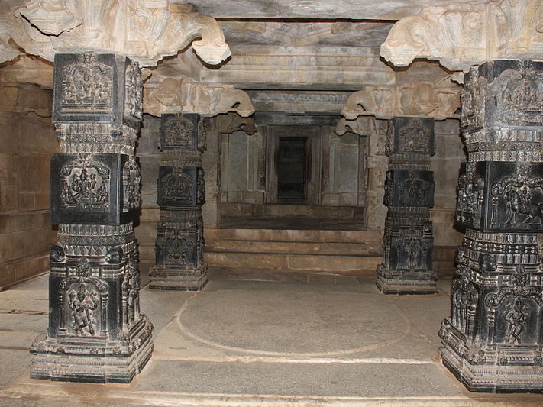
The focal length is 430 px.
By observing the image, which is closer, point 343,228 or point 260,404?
point 260,404

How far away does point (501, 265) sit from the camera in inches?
127

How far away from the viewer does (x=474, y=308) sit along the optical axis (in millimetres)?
3285

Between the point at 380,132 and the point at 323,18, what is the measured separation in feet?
16.5

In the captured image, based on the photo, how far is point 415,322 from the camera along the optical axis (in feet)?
15.9

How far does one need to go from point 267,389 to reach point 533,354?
201 centimetres

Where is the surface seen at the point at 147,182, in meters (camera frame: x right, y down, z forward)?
(-2.51, -0.42, 8.75)

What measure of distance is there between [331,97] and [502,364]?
548cm

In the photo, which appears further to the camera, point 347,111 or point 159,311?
point 347,111

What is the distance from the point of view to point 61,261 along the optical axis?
10.7 ft

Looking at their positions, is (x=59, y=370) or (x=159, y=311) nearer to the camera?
(x=59, y=370)

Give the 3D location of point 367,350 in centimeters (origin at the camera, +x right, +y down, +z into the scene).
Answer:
(89, 135, 397)

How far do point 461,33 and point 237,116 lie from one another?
667 centimetres

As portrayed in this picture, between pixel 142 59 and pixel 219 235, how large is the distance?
18.2 ft

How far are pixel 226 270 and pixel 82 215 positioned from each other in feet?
15.2

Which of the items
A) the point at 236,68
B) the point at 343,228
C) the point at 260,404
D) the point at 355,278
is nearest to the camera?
the point at 260,404

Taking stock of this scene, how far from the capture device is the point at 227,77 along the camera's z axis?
18.9ft

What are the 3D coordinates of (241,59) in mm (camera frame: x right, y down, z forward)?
(-383, -1848, 5542)

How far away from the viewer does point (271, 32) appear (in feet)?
15.7

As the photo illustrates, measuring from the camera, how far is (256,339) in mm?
4205

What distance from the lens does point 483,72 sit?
3257mm

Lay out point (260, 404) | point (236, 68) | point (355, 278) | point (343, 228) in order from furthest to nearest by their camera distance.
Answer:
point (343, 228) > point (355, 278) > point (236, 68) > point (260, 404)

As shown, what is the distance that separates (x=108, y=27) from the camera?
10.4 ft
